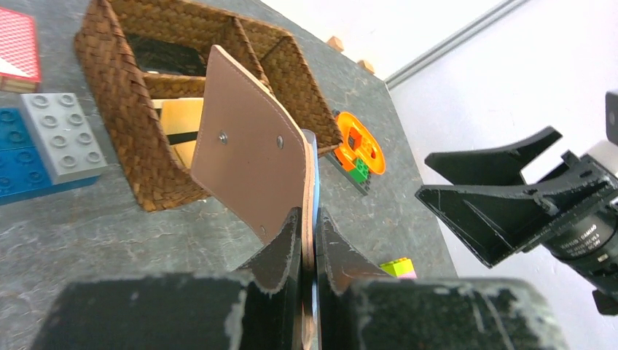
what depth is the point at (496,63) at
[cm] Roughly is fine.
78 cm.
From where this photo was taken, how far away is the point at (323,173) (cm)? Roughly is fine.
51 cm.
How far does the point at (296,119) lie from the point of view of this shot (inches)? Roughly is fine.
19 in.
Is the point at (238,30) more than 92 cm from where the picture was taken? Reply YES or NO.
NO.
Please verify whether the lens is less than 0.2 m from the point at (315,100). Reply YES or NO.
NO.
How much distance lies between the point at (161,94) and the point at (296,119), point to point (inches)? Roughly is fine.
9 in.
